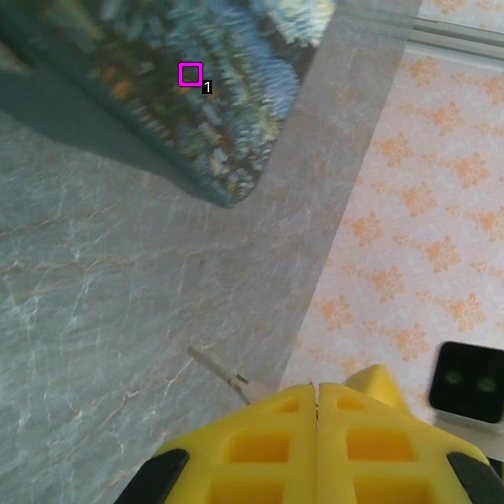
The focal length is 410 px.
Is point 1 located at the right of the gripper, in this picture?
No

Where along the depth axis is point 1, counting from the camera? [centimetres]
Looking through the camera, point 1 is about 8.7cm away.

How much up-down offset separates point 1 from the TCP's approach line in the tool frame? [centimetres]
The gripper-frame vertical offset from the gripper line to point 1 comes out to 6.8cm up.

